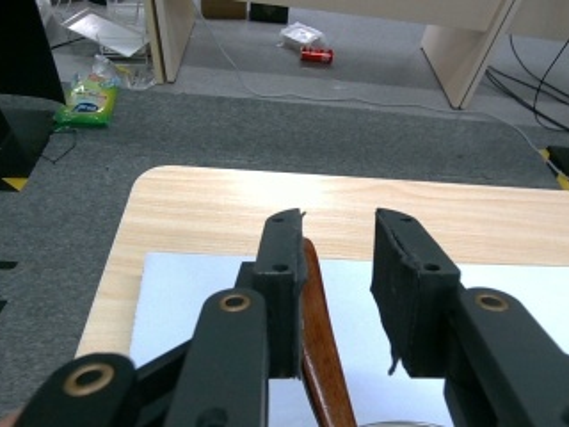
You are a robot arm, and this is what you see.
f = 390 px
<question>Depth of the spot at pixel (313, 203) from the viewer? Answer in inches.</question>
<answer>11.6</answer>
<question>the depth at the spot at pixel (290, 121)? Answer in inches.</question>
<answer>56.5</answer>
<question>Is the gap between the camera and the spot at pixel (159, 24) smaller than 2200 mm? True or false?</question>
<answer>true</answer>
